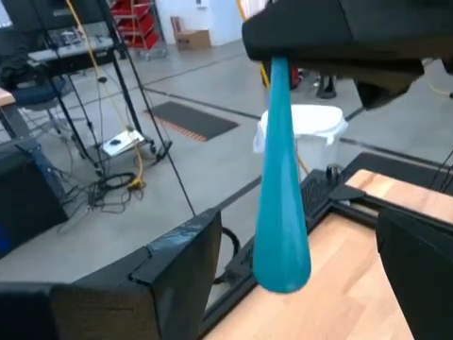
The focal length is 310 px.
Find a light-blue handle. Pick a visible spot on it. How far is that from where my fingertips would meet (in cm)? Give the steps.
Where the fingertips would meet: at (298, 226), depth ≈ 11.0 cm
Light-blue handle: at (281, 249), depth ≈ 10.0 cm
Ahead = object depth − fingertip depth = 10.0 − 11.0 = -1.0 cm
Right of the fingertips ≈ -0.6 cm
Down from the fingertips ≈ 0.6 cm
Distance = √(ahead² + right² + down²) = √((-1.0)² + (-0.6)² + 0.6²) = 1.3 cm
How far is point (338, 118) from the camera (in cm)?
158.3
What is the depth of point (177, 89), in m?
4.552
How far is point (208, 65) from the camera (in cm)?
525.3
